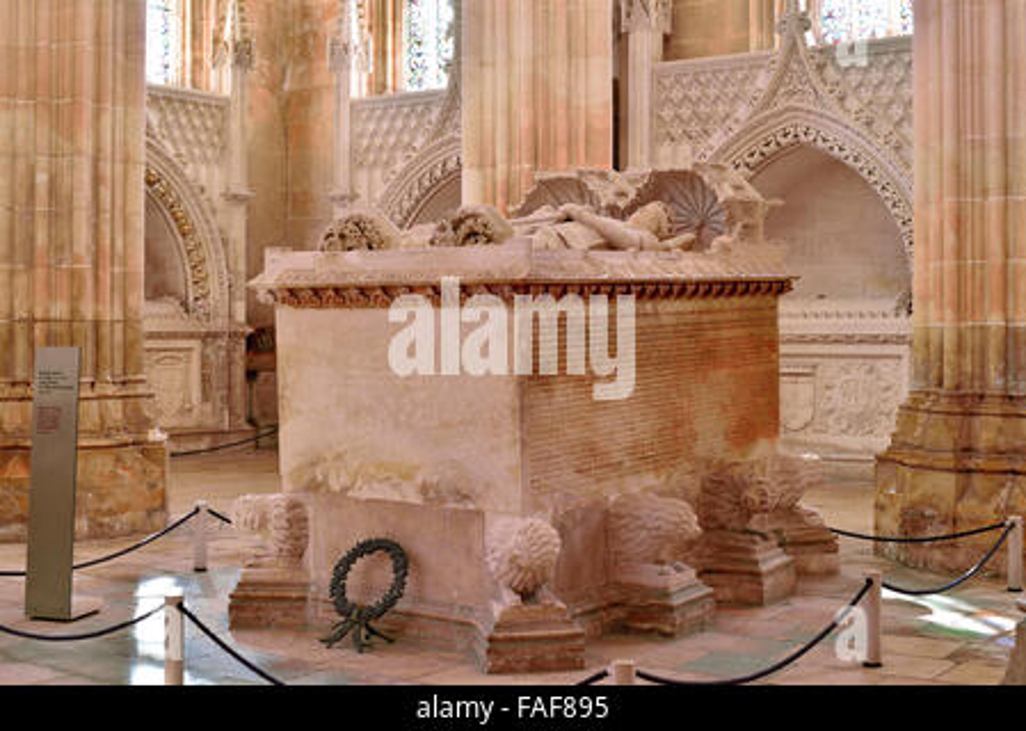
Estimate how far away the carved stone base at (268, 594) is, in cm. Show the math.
Edges: (228, 598), (308, 598)
Actual size: about 34.4 cm
Apparent size = 308 - 228 = 80 px
Focal length: about 1310 px
Distance from the camera = focal length * actual size / apparent size = 1310 * 34.4 / 80 = 563.3 cm
